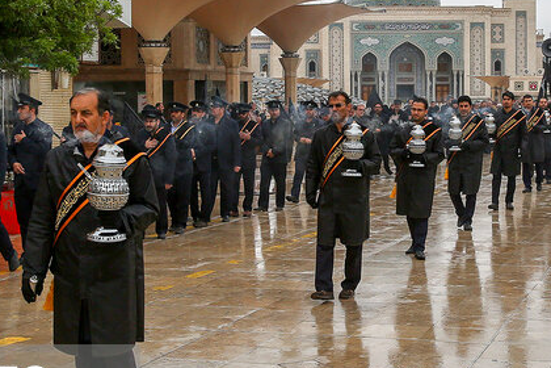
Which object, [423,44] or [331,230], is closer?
[331,230]

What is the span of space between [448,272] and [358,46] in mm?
60952

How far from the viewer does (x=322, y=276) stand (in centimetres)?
872

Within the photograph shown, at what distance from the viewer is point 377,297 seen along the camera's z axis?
887 cm

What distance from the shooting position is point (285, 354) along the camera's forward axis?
6890 mm

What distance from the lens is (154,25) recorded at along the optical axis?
24.7 m

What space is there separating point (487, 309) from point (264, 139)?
8563mm

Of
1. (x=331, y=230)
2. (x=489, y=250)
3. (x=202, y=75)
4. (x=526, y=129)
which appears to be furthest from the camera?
(x=202, y=75)

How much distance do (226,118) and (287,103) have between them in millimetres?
16736

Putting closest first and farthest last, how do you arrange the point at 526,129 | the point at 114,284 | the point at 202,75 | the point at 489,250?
1. the point at 114,284
2. the point at 489,250
3. the point at 526,129
4. the point at 202,75

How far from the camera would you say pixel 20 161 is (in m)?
10.5

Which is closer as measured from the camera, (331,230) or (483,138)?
(331,230)

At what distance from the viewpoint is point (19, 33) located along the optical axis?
564 inches

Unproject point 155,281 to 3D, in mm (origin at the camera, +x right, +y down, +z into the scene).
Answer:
(-1079, 880, 9895)

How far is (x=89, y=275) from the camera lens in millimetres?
5019

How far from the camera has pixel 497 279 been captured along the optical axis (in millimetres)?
9698

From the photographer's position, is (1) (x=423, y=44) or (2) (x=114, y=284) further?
(1) (x=423, y=44)

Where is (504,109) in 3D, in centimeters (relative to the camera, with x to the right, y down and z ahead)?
(353, -114, 1647)

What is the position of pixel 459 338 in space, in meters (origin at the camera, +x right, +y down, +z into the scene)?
(1.24, 1.04, 7.25)

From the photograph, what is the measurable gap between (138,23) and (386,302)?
17088mm

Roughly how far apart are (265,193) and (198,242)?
374 centimetres

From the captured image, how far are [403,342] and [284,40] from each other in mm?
30073

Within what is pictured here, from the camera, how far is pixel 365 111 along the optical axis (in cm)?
2062
